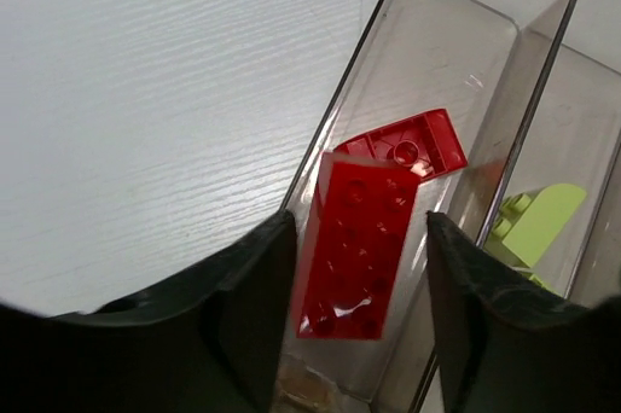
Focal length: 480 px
Does moving the red lego located at (364, 197) leftward, as the camera sees it, eat into the gap between it and the pale green lego located at (529, 224)?
Answer: No
From the camera's view, can you rule out the pale green lego located at (529, 224) being to the right of the red lego located at (364, 197)?
Answer: No
